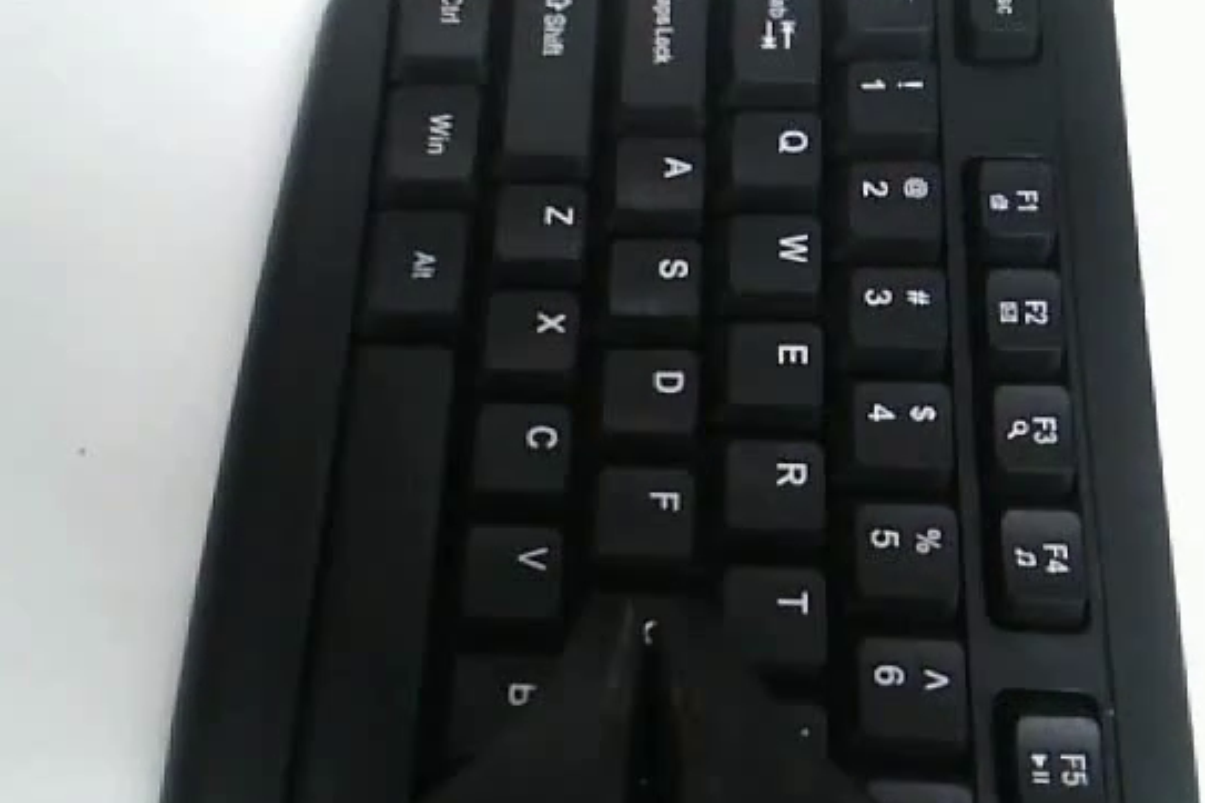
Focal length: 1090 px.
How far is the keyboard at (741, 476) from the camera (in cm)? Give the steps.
Real size ≈ 14.4 cm
Endpoints: (220, 474), (1159, 478)
Apparent size = sqrt((1159 - 220)^2 + (478 - 474)^2) = 939 px
Distance from the camera = focal length * real size / apparent size = 1090 * 14.4 / 939 = 16.7 cm
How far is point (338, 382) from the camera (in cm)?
17.4
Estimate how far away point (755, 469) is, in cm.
16.3
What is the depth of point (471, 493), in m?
0.165
